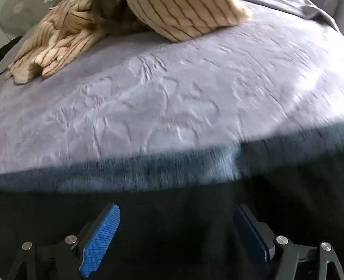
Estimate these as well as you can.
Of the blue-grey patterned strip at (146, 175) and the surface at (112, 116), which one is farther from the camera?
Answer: surface at (112, 116)
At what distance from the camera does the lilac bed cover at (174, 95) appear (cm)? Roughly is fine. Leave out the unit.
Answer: 18
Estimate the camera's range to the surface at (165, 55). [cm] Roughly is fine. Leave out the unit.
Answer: 21
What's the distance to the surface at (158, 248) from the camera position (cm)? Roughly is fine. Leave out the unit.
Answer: 11
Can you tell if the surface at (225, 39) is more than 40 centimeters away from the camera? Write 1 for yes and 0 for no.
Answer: 0
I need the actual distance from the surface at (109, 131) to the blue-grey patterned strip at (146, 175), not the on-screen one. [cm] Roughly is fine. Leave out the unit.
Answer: 6
